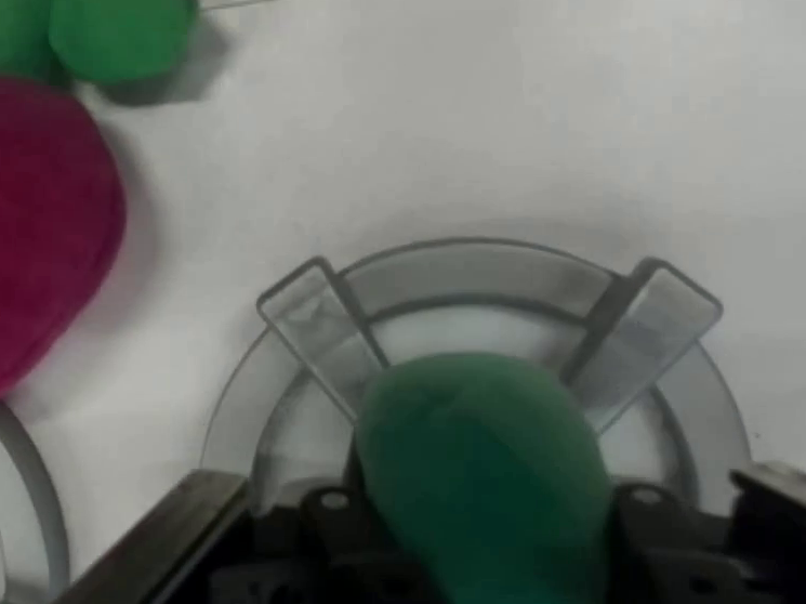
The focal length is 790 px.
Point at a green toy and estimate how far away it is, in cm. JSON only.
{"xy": [488, 483], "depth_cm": 13.0}
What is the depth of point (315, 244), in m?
0.194
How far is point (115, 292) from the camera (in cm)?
20.1
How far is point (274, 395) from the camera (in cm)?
19.3
